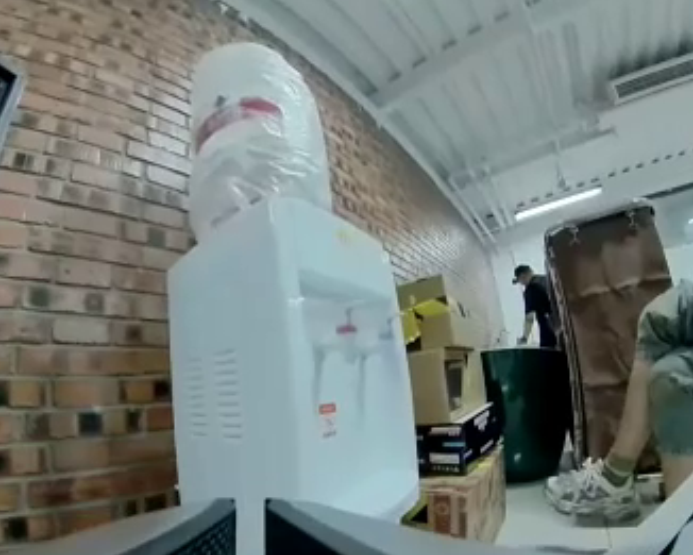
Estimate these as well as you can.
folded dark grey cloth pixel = not visible
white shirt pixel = not visible
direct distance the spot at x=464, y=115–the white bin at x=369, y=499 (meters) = not found
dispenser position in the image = x=290, y=356
